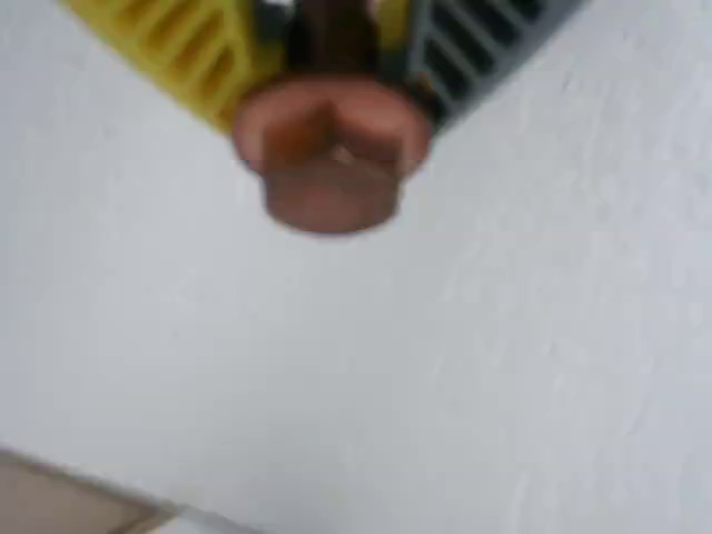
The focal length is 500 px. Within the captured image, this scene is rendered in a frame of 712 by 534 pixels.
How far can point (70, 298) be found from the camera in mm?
311

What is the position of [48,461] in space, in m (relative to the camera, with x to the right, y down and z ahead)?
(-0.167, 0.114, 0.287)

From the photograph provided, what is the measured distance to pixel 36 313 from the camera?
0.31m

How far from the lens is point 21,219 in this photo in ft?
1.03

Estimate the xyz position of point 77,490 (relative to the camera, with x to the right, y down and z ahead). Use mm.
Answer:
(-151, 130, 287)

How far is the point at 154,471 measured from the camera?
11.79 inches

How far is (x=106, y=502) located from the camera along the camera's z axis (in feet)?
0.95

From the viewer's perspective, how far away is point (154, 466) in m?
0.30

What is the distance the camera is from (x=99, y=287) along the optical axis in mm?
316

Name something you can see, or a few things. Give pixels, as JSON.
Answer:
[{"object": "copper bolt", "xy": [332, 149]}]

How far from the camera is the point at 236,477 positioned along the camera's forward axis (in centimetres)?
30.9
